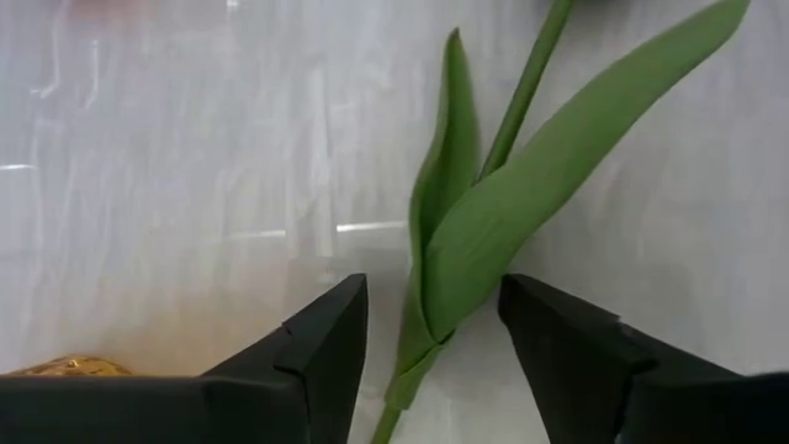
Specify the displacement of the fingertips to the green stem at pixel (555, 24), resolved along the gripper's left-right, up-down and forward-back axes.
32 millimeters to the right, 70 millimeters up, 21 millimeters forward.

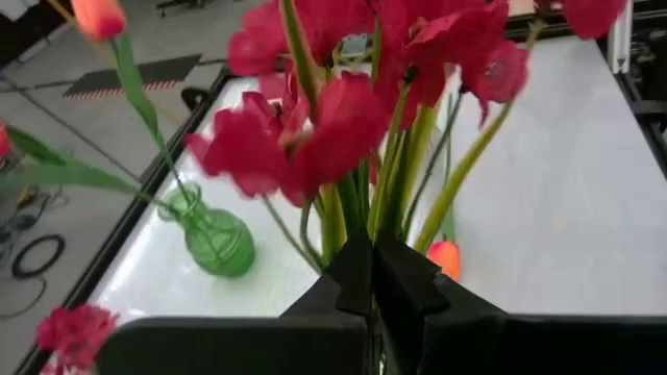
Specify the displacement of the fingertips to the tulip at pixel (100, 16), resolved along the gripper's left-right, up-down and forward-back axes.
192 millimeters to the left, 94 millimeters up, 190 millimeters forward.

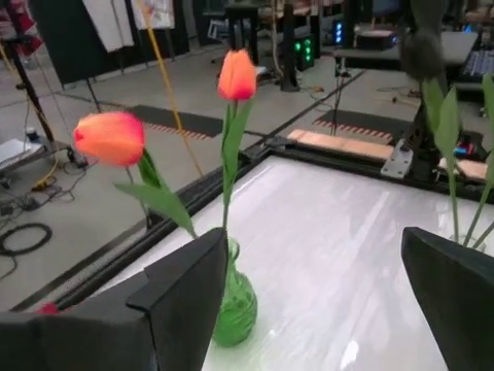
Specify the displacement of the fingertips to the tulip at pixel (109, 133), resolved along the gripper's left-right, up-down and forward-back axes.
125 millimeters to the left, 15 millimeters up, 119 millimeters forward.

